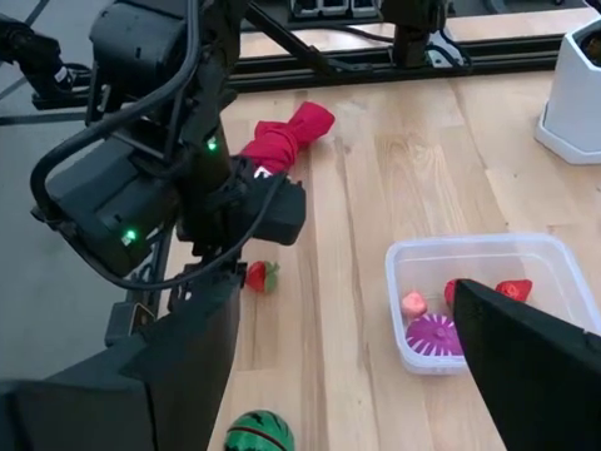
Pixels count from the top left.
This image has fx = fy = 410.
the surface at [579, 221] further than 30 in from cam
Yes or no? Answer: No
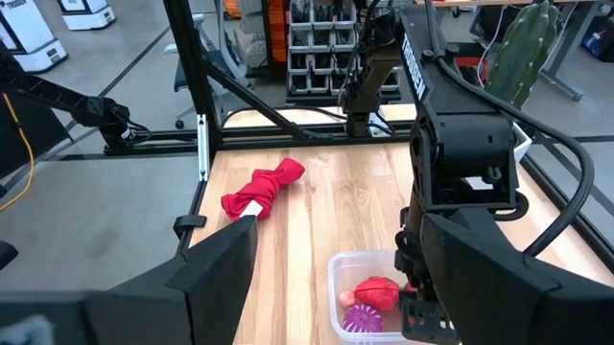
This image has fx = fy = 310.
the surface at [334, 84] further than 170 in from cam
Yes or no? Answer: No
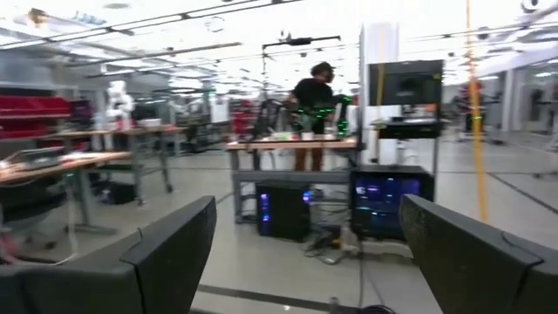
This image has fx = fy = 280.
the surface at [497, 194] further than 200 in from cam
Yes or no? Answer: No
